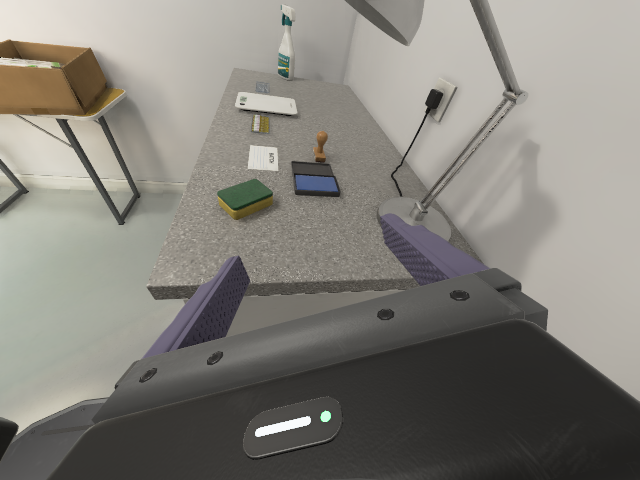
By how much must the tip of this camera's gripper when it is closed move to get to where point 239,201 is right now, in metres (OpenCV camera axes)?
(-0.150, -0.082, 0.275)

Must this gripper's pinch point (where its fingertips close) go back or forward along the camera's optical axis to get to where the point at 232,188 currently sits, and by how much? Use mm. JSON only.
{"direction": "forward", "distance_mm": 299}

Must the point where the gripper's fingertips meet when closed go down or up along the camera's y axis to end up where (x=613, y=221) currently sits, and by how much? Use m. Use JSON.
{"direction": "up", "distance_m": 0.032}

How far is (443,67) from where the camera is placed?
624 millimetres

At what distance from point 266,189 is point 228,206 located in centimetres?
8.7

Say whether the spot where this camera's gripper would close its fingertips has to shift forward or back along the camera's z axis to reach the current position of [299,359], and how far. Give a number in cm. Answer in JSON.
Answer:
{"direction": "back", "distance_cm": 12.6}

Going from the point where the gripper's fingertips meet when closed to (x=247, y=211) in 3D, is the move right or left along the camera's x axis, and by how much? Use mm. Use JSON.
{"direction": "left", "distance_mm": 139}

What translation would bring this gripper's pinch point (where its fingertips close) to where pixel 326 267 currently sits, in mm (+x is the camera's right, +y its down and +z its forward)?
(17, 42, 239)

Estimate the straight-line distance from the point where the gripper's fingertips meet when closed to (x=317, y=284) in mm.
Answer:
233

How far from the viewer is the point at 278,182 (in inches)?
22.87

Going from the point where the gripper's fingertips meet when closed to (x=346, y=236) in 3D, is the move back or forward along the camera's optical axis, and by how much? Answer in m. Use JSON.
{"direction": "forward", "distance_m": 0.303}

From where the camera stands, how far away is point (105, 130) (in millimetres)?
1389

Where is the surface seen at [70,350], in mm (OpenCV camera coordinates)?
(-1088, 482, 1037)

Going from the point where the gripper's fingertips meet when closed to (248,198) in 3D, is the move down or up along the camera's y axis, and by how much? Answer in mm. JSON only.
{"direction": "up", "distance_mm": 90}

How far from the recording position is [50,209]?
60.59 inches

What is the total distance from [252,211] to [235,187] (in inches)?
2.43

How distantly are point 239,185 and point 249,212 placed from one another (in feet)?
0.214

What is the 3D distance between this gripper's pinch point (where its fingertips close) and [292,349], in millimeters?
124

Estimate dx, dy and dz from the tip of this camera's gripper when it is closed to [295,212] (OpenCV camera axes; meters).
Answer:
(-0.047, -0.067, 0.329)

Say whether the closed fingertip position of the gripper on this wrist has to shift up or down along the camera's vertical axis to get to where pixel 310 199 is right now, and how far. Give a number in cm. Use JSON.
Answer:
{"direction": "up", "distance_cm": 10.2}
